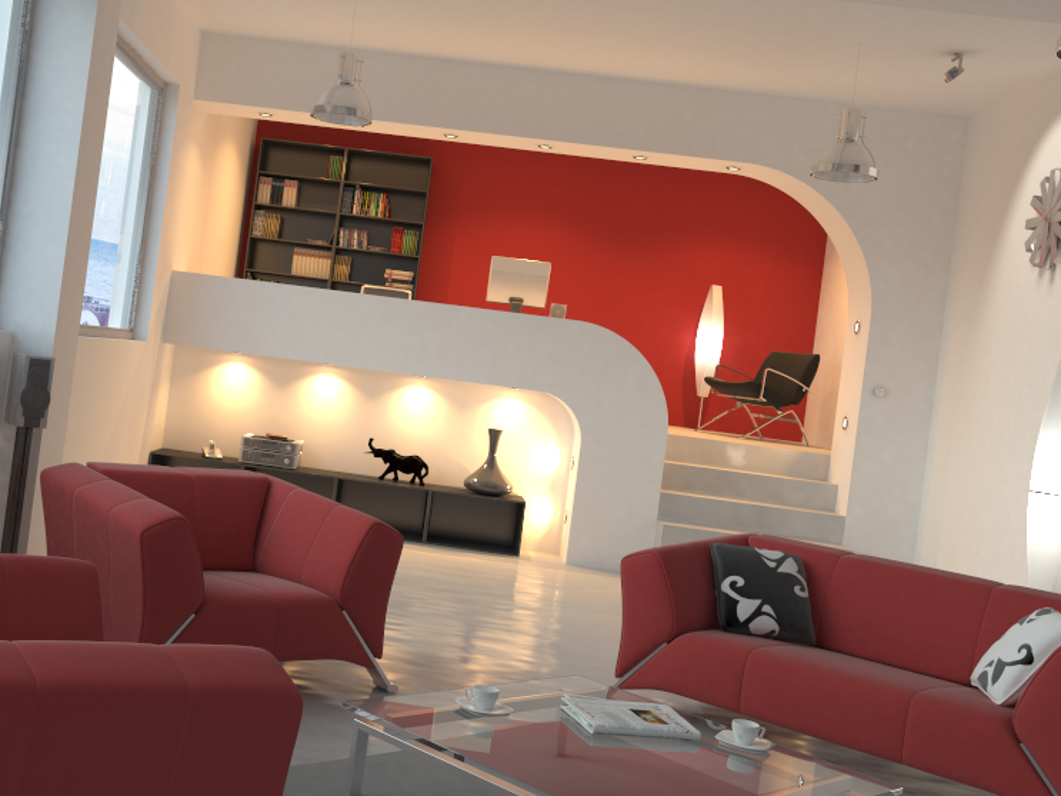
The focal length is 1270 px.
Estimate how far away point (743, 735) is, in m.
3.744
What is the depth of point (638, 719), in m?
3.852
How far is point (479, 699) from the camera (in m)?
3.760
